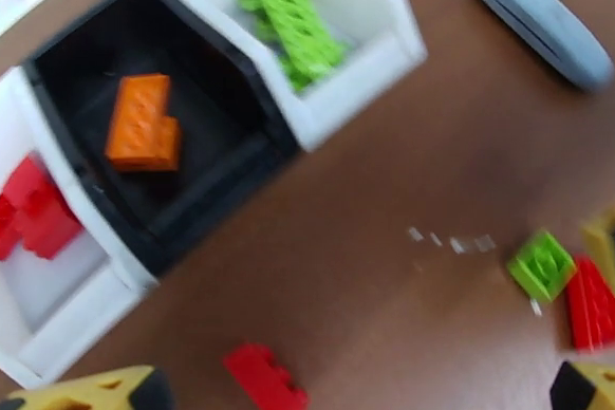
If the gripper travels 6 cm the way it's pointing, do its fingertips stop short of the point level with the red lego at [266, 383]? Yes or no?

Yes

For the red lego at [266, 383] to come in line with the fixed gripper, does it have to move right? Yes or no?

Yes

